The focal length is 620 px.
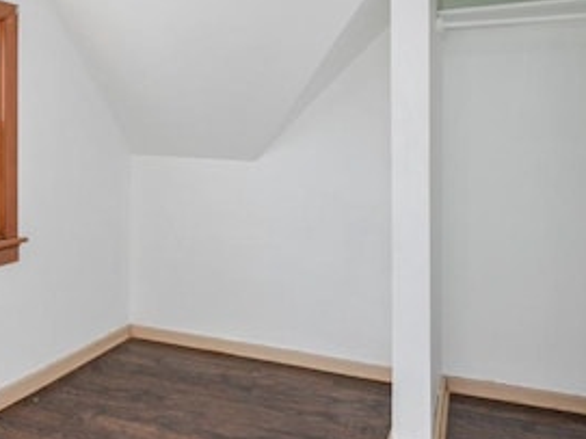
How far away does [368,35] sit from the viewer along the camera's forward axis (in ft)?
10.8

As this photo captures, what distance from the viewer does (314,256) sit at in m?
3.70

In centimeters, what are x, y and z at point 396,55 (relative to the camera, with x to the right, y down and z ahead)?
(41, -67, 251)

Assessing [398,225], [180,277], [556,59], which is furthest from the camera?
[180,277]

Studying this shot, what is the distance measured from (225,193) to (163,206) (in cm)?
46

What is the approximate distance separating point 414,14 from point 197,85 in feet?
4.17

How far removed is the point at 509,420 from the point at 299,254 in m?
1.33

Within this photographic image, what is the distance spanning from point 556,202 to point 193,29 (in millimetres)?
1990

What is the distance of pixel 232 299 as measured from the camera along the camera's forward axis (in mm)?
3901

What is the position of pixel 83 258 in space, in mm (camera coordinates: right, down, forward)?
(-1254, 224, 3576)

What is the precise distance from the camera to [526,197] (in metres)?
3.30

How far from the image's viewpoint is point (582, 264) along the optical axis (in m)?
3.27

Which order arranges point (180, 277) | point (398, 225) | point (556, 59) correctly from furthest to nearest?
point (180, 277) > point (556, 59) > point (398, 225)

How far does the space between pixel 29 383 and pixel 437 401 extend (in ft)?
6.65

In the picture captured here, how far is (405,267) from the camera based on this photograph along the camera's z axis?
2647mm

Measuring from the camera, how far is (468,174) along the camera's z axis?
133 inches

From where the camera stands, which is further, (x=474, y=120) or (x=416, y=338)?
(x=474, y=120)

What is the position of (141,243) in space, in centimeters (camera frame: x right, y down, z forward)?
(-102, 15, 405)

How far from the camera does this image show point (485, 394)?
345 centimetres

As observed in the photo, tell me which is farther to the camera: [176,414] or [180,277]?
[180,277]

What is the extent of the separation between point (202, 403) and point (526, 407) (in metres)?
1.59

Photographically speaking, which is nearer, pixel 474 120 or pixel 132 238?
pixel 474 120

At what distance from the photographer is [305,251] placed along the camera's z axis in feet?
12.2
